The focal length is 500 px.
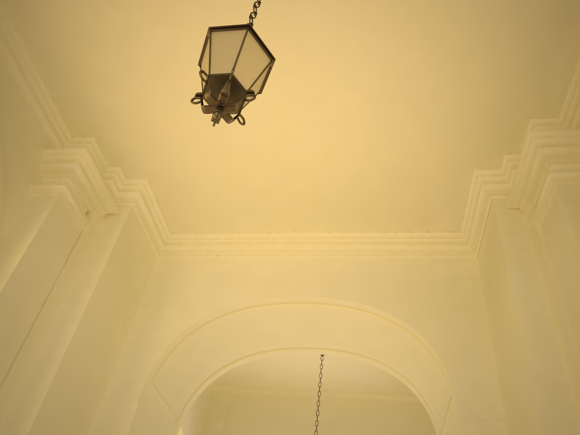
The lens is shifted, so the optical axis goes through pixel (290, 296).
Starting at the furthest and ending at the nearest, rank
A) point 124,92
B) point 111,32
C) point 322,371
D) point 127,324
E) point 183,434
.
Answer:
point 322,371 → point 183,434 → point 127,324 → point 124,92 → point 111,32

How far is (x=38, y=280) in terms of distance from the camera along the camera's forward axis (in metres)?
5.18

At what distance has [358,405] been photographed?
10293mm

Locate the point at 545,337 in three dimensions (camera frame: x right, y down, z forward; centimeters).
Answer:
(234, 37, 455)

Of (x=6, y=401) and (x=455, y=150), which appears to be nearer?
(x=6, y=401)

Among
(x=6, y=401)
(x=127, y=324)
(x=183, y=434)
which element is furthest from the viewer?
(x=183, y=434)

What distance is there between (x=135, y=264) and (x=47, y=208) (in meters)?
1.45

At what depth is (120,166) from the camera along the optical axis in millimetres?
6352

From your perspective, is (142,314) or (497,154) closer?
(497,154)

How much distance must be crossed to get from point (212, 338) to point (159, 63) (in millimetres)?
3454

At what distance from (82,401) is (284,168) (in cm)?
357

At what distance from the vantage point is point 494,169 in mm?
5777

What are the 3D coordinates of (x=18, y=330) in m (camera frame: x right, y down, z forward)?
(-2.68, 0.33, 4.90)

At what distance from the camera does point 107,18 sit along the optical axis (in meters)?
4.91

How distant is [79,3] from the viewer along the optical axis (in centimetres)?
483

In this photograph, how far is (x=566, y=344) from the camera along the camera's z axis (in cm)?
431

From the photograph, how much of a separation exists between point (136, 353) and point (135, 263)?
122cm

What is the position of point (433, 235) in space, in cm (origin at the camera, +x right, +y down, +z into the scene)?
(191, -82, 662)

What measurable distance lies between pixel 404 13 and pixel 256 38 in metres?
2.27

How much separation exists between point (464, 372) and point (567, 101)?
2.99 m

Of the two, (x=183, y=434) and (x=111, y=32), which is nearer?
(x=111, y=32)

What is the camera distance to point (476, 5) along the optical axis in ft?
14.6

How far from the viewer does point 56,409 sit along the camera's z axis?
4.96 m
